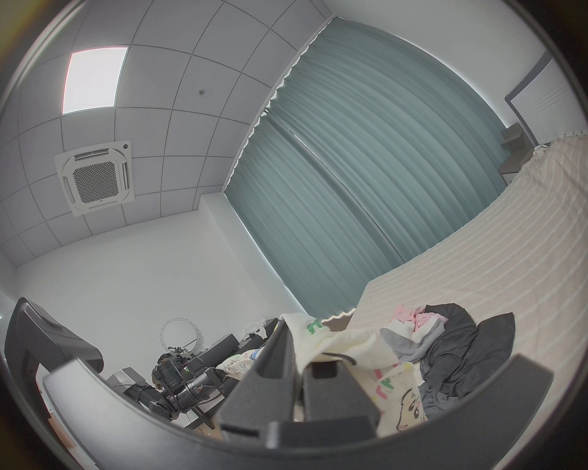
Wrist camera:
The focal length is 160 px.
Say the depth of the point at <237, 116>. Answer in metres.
The camera is 1.73 meters from the point at <237, 116>.
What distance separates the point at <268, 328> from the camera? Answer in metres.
Around 1.93 meters.
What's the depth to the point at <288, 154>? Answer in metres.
I'd say 1.85 meters.
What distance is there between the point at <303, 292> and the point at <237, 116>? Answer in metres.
About 2.68 meters apart.
